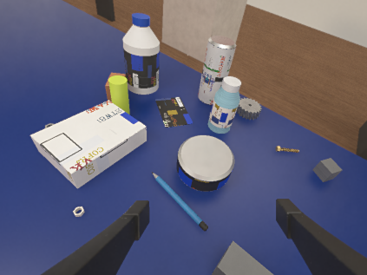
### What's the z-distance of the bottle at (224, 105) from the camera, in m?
0.339 m

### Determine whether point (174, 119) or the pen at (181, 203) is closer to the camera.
the pen at (181, 203)

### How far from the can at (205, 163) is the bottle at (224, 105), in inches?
4.3 in

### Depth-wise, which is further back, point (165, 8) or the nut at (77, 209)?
point (165, 8)

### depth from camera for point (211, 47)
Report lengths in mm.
357 mm

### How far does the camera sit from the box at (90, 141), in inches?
11.9 in

